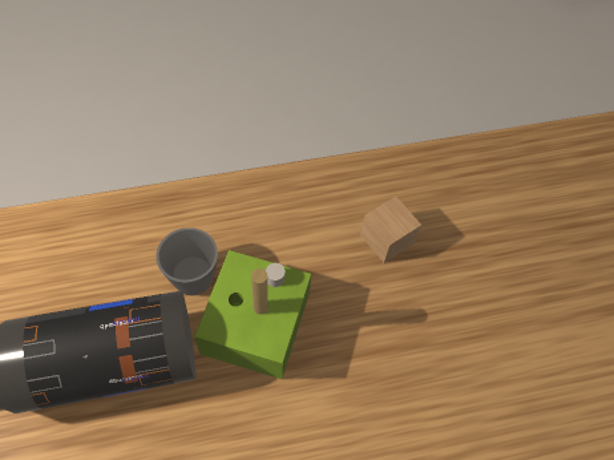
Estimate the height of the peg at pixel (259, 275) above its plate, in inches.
about 2.3 inches
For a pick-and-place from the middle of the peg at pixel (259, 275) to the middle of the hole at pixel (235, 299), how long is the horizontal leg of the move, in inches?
about 0.8 inches
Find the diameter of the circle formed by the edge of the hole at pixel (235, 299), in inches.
about 0.5 inches
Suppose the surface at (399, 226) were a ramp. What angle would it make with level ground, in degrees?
about 0 deg
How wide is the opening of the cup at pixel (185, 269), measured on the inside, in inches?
about 1.7 inches
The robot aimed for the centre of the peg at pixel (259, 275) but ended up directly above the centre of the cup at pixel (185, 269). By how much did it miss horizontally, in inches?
about 2.9 inches
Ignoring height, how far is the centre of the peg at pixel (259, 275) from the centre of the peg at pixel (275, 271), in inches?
about 1.1 inches
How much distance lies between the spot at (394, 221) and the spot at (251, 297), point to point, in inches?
about 5.4 inches
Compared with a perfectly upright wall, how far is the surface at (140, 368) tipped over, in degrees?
about 38 deg
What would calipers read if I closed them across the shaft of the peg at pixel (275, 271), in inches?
about 0.6 inches
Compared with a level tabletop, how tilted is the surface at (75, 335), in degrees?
about 3 deg
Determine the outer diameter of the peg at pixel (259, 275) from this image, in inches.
about 0.4 inches
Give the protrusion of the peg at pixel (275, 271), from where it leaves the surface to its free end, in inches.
about 0.5 inches
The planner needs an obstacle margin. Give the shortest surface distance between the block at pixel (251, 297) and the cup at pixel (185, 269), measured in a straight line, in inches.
about 0.2 inches
